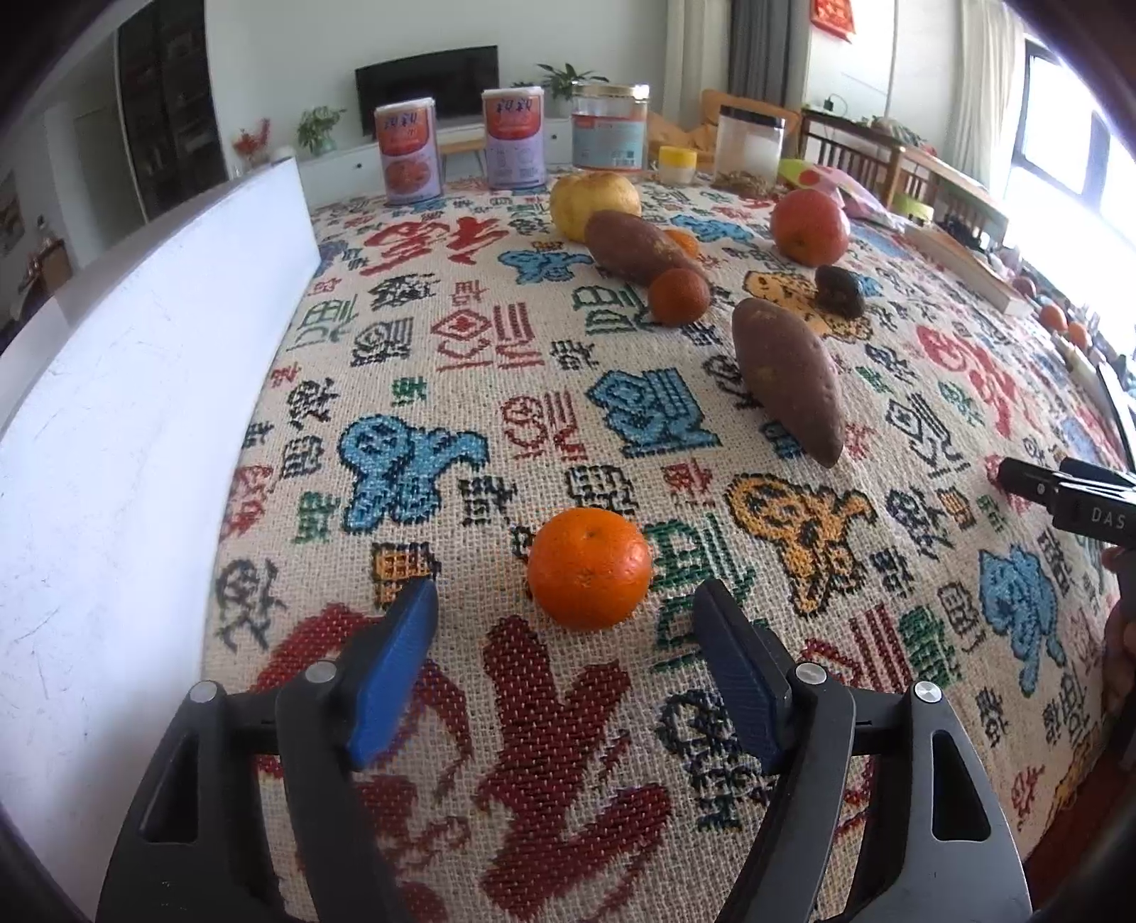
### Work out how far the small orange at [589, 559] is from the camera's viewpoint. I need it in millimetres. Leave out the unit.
102

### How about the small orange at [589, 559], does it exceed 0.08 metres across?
No.

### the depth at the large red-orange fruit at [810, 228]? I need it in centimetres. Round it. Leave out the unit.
25

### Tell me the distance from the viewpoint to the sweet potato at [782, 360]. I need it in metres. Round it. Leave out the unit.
0.15

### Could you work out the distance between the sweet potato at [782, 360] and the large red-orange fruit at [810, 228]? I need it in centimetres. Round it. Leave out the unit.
20

